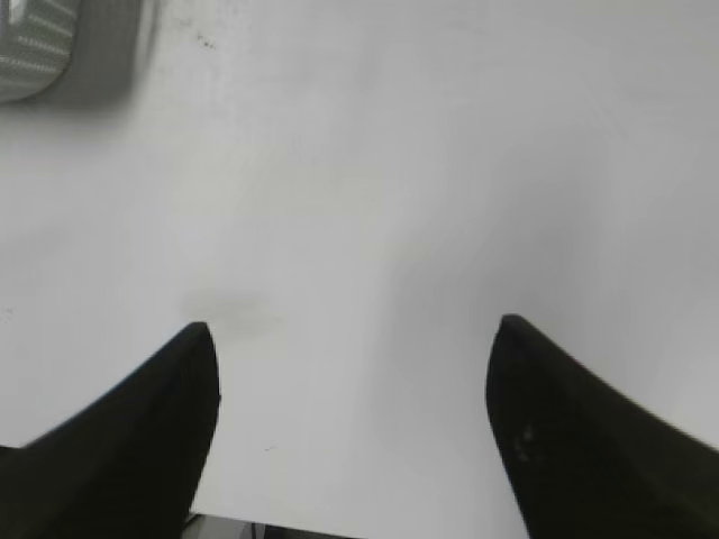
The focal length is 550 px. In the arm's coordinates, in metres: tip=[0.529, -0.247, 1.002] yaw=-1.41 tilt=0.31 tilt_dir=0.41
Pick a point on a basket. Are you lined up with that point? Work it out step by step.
Basket: at (34, 46)
Spot straight below the gripper: (377, 245)
Error right in the picture: about -0.165 m
Error up in the picture: about 0.103 m
Picture right, in the arm's axes = (cos(yaw), sin(yaw)) = (cos(-1.41), sin(-1.41)) = (0.160, -0.987)
Picture up, in the arm's axes = (-sin(yaw), cos(yaw)) = (0.987, 0.160)
Move = error right * picture right + error up * picture up = -0.165 * (0.160, -0.987) + 0.103 * (0.987, 0.160) = (0.075, 0.179) m
New position = tip + move = (0.529, -0.247) + (0.075, 0.179) = (0.604, -0.068) m
Distance to move = sqrt(0.075^2 + 0.179^2) = 0.194 m
Lined up (within 0.02 m)? 0.194 >= 0.02, so no
